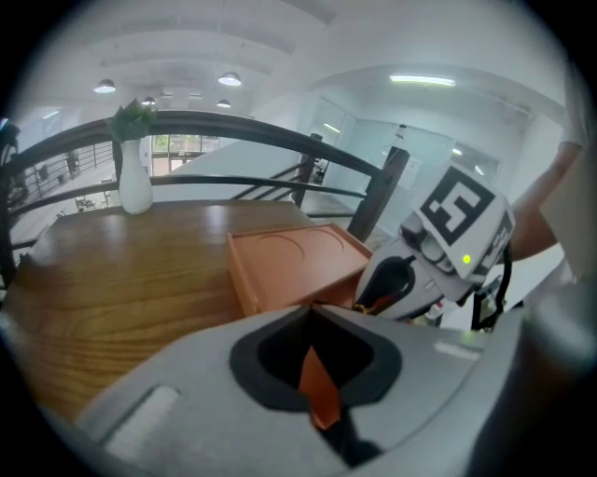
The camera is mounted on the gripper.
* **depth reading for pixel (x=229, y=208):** 0.4 m
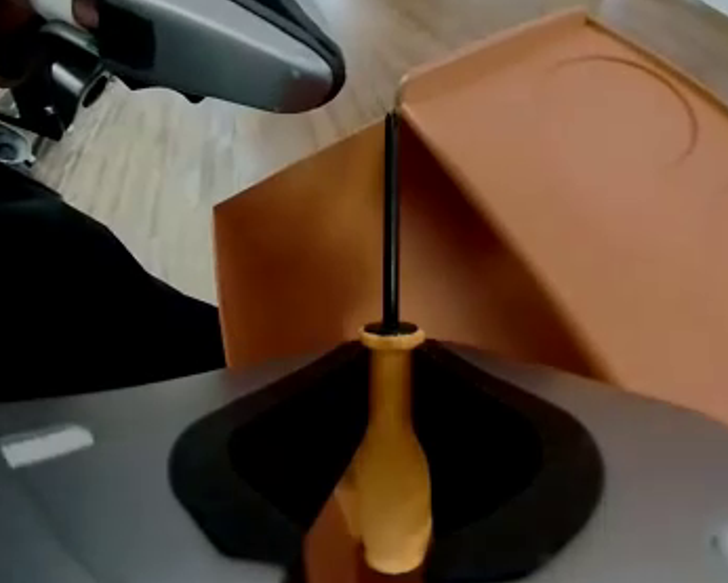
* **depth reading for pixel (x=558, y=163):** 0.1 m
